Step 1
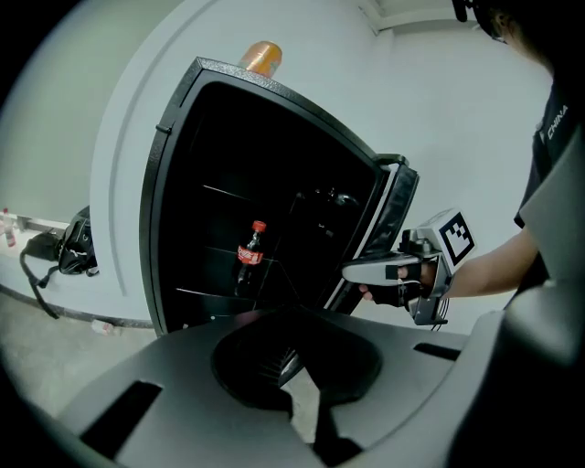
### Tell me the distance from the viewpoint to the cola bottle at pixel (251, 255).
It's 30.3 centimetres away.

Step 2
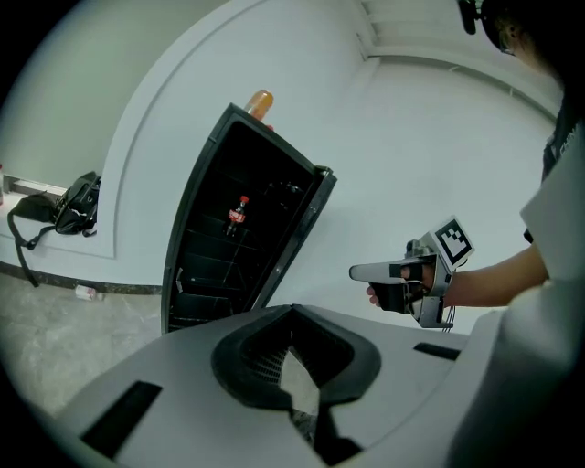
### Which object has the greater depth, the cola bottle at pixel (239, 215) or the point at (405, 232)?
The farther one is the point at (405, 232).

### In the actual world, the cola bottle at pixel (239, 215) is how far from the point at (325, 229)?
Just about 52.3 centimetres.

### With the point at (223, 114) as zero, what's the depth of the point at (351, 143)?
My estimate is 51.7 centimetres.

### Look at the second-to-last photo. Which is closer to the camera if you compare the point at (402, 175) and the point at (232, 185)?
Pretty sure it's the point at (402, 175).

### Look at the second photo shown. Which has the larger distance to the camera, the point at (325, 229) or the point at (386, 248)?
That's the point at (325, 229).

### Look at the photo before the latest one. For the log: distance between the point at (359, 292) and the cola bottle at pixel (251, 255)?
Close to 24.4 centimetres.

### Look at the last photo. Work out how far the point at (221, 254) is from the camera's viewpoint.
Looks like 74.5 centimetres.

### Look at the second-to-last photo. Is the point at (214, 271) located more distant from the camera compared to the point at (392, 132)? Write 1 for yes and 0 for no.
0

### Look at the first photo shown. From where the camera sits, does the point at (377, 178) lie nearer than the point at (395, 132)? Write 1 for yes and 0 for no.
1

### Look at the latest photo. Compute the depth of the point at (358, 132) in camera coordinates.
Maybe 75.5 centimetres.

